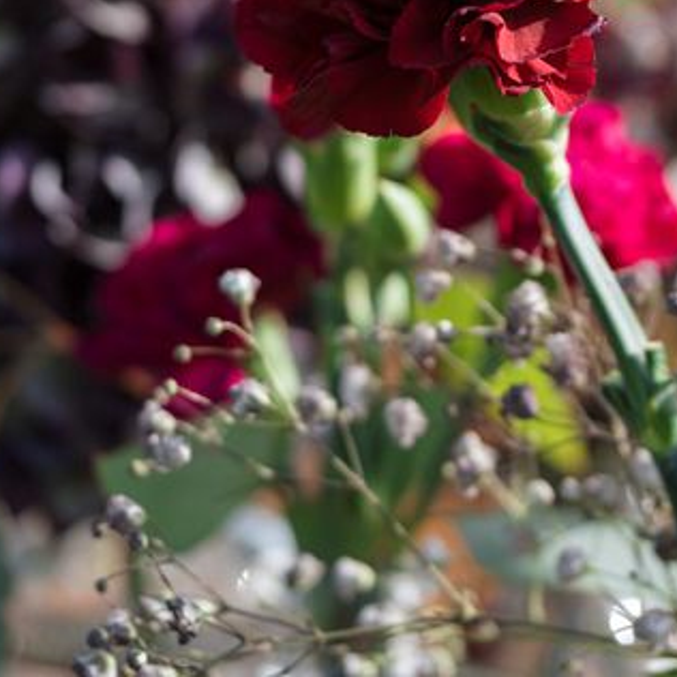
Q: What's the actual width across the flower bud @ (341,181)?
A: 1.3cm
